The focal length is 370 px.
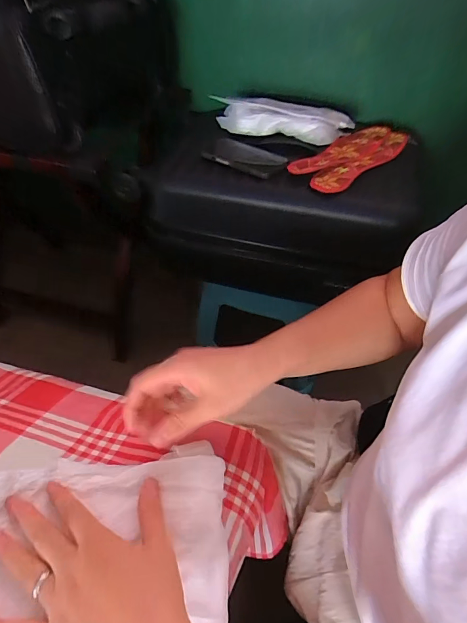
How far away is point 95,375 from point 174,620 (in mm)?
922

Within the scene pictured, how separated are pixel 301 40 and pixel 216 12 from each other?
0.195 meters

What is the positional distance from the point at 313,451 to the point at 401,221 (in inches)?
14.47

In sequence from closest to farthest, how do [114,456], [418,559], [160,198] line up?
[418,559] → [114,456] → [160,198]

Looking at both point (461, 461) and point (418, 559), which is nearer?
point (461, 461)

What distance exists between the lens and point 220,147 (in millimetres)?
671

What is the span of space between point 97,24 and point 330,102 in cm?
46.8

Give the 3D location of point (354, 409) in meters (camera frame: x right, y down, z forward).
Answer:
(0.185, 0.150, 0.563)

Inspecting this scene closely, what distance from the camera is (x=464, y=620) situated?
21.2cm

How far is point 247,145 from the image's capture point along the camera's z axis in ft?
2.230

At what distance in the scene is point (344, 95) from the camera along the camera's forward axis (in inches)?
31.73

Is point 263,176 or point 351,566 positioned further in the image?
point 263,176

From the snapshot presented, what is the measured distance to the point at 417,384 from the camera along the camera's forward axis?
274mm

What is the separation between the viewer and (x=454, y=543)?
0.230m

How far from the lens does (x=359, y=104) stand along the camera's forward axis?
81.8 cm

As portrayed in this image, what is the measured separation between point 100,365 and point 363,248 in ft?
2.630

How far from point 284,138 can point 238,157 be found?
96 mm

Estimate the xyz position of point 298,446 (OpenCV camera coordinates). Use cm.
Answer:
(8.4, 17.6, 48.3)

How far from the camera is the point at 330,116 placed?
25.92 inches

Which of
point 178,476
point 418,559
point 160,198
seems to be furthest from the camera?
point 160,198

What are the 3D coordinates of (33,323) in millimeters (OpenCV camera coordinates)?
(-605, 37, 1118)

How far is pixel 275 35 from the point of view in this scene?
777 mm

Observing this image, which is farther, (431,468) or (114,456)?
(114,456)
